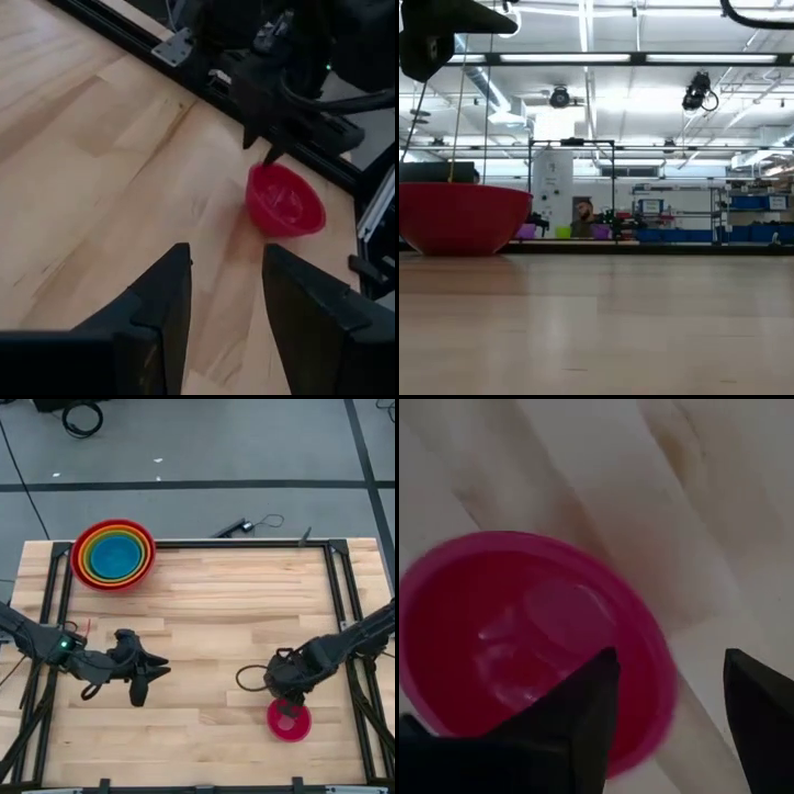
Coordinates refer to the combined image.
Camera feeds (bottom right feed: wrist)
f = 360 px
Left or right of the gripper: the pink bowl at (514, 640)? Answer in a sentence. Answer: In the photo, the pink bowl at (514, 640) is found to the left of the gripper.
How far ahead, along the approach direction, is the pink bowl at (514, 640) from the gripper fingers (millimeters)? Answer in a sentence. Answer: Ignoring sideways offset, the pink bowl at (514, 640) is ahead of the fingertips along the approach axis by 47 millimeters.
